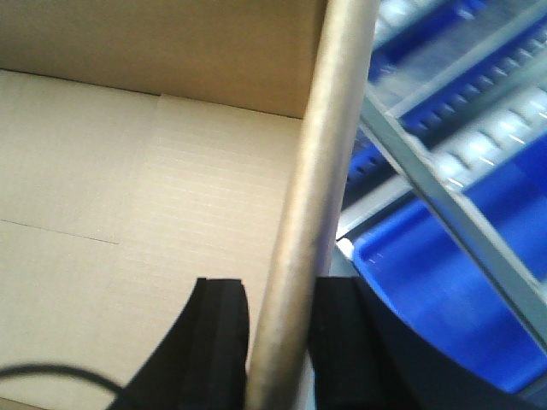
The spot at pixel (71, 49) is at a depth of 29.3cm.
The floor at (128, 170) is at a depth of 33.6cm.
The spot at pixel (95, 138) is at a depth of 34.4cm.
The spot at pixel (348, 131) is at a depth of 12.6cm.
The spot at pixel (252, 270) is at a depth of 30.7cm.
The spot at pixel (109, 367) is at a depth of 30.0cm.
